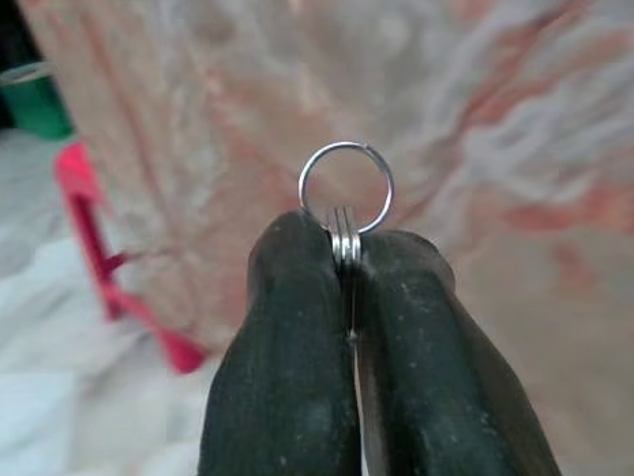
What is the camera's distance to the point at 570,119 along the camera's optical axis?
0.36 m

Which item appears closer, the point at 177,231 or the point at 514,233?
the point at 514,233

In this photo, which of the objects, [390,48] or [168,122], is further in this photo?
[168,122]

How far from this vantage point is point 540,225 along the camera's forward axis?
419 mm

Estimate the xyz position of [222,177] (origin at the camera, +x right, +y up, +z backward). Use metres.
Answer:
(-0.107, 0.068, -0.623)

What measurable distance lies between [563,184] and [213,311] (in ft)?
1.79

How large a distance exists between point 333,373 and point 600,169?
36.6 centimetres

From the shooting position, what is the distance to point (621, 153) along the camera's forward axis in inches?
14.07

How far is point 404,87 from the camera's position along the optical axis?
0.43 meters

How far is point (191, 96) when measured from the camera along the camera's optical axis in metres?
0.58

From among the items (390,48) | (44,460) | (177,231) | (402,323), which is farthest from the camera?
(44,460)

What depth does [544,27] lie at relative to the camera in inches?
13.58

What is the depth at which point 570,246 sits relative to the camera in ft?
1.35

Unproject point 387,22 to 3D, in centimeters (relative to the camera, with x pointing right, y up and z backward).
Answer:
(5.2, 16.0, -40.6)

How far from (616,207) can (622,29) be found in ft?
0.39

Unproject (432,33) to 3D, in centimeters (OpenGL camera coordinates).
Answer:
(8.2, 14.6, -39.0)

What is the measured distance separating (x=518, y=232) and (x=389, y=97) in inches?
5.75

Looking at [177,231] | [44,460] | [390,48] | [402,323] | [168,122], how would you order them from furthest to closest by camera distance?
[44,460] → [177,231] → [168,122] → [390,48] → [402,323]

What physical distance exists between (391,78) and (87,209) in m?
0.92

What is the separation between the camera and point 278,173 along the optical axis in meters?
0.56

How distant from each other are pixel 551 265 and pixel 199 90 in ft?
1.23

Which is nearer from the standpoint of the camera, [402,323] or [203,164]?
[402,323]

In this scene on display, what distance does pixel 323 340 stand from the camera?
0.06 metres
